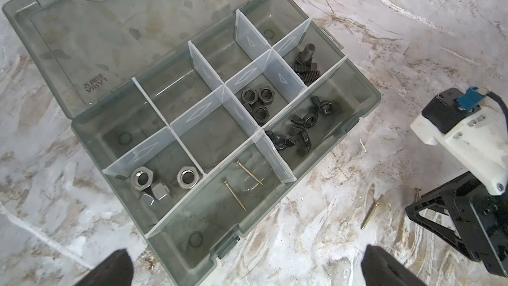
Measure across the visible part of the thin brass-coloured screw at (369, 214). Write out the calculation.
True size ≈ 4.0 cm
Edge pixels: (361, 229), (377, 201)
Apparent size = √((377 − 361)² + (229 − 201)²) = 32 px
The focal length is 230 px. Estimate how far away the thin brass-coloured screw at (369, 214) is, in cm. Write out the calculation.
Distance = focal length × true size / apparent size = 230 × 4.0 / 32 = 28.8 cm
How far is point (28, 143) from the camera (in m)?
0.274
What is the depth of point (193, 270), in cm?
25.7
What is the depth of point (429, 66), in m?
0.368
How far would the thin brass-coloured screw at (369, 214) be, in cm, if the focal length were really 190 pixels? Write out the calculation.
Distance = focal length × true size / apparent size = 190 × 4.0 / 32 = 23.8 cm
